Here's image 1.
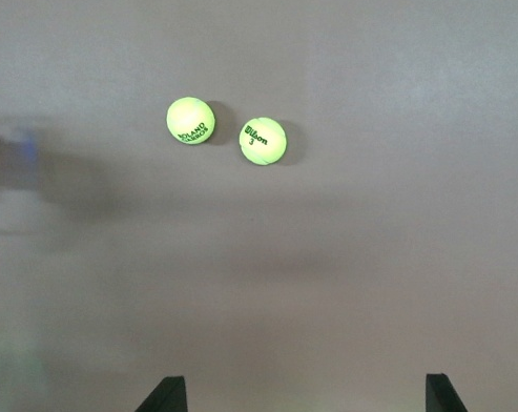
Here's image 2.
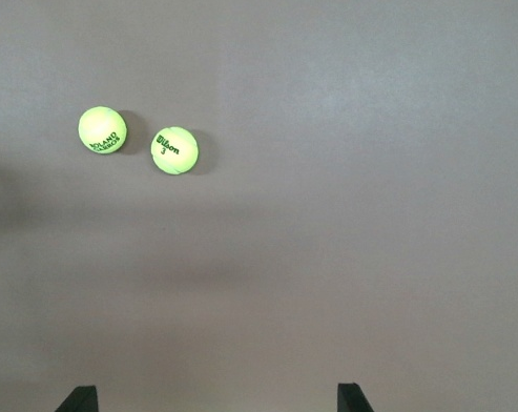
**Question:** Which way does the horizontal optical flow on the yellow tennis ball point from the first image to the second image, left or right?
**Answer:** Left

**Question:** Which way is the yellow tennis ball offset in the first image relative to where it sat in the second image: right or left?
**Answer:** Right

